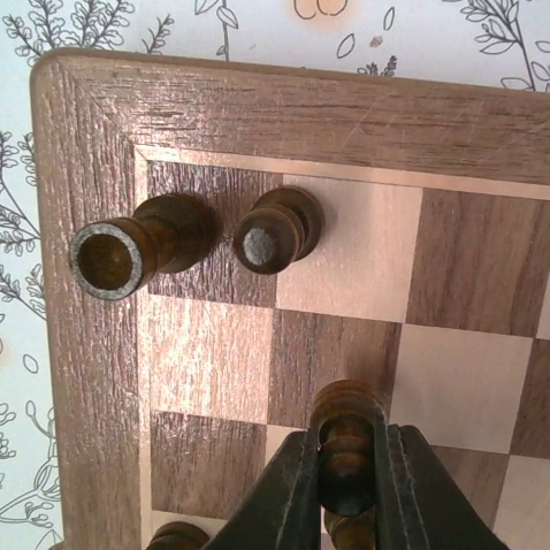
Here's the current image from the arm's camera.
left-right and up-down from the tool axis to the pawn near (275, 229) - left 1.4cm, then up 4.4cm
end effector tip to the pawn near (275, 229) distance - 4.6cm
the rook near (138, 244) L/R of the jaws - left
